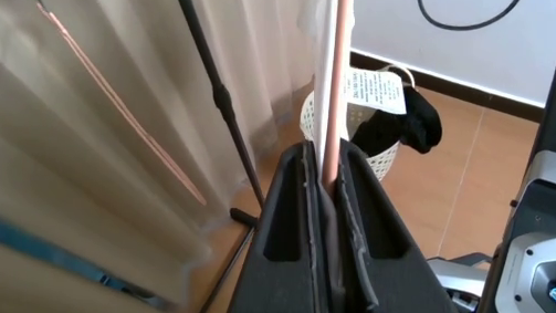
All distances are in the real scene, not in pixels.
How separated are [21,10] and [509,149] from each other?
171.0 cm

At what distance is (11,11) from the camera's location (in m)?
0.525

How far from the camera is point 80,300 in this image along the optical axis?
2.872 ft

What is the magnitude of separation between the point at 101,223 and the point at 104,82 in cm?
34.8

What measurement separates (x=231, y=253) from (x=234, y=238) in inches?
2.56

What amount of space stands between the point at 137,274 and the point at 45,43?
695mm

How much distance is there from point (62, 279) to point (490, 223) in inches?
56.07

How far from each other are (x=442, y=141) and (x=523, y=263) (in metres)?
1.265

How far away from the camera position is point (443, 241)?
1359mm

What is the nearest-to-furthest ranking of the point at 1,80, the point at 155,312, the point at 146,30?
the point at 1,80 < the point at 146,30 < the point at 155,312

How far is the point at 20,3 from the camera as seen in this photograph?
52.9 centimetres

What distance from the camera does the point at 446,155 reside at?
1556 millimetres

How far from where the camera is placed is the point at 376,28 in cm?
165.4

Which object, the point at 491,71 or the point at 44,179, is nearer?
the point at 44,179

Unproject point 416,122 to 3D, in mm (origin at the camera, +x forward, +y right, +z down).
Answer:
(1222, 476, -118)

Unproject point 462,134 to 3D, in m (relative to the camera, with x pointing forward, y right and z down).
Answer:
(1.603, 0.841, -0.101)

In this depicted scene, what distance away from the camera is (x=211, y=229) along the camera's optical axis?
1.458 metres

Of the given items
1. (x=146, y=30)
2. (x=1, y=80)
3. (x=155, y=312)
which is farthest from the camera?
(x=155, y=312)

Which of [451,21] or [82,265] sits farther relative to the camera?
[451,21]

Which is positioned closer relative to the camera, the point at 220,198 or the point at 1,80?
the point at 1,80

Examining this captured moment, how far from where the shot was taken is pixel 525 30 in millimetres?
1341

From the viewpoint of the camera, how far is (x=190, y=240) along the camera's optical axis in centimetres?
125.7

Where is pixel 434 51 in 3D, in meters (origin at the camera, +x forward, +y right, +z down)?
(1.599, 0.707, -0.473)
